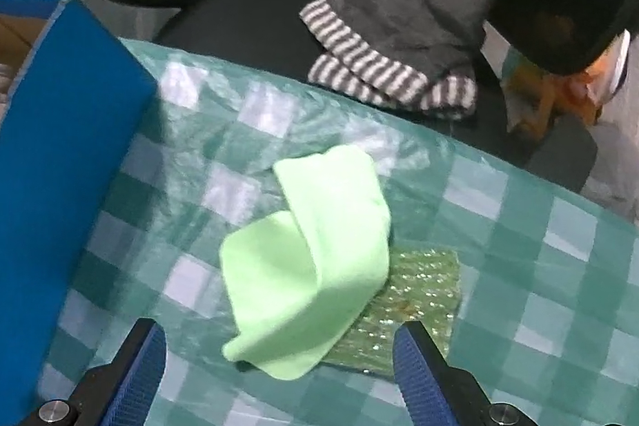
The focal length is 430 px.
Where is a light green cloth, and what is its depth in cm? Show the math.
Pixel: (300, 270)
Edge pixels: (238, 360), (372, 159)
Apparent size = √((372 − 238)² + (360 − 159)²) = 242 px
True size ≈ 13.9 cm
Depth = focal length × true size / apparent size = 430 × 13.9 / 242 = 24.7 cm
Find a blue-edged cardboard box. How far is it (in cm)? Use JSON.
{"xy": [81, 93], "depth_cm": 22.0}
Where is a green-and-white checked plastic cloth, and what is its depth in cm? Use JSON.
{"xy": [588, 327], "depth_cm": 20.4}
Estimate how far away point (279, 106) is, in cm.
26.7
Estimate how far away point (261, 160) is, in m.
0.26
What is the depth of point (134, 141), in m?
0.28
